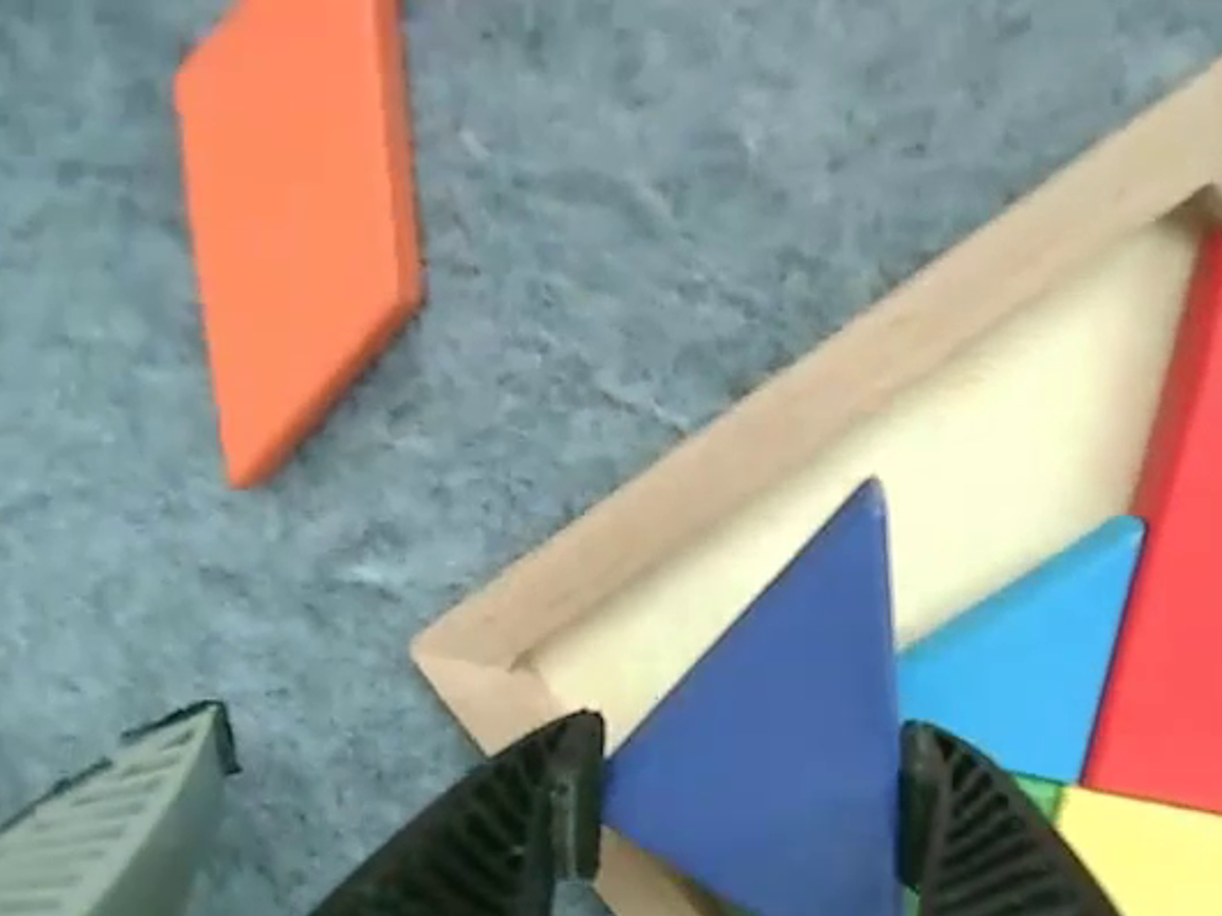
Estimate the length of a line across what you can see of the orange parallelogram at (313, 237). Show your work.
True size ~ 2.6 cm
Edges: (194, 248), (414, 229)
Apparent size = sqrt((414 - 194)**2 + (248 - 229)**2) = 221 px
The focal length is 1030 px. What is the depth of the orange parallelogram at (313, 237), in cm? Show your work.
Distance = focal length * true size / apparent size = 1030 * 2.6 / 221 = 12.1 cm
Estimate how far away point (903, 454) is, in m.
0.130
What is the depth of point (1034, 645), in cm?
12.6
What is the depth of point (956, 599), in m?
0.134
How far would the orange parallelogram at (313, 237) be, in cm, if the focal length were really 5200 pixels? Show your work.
Distance = focal length * true size / apparent size = 5200 * 2.6 / 221 = 61.2 cm
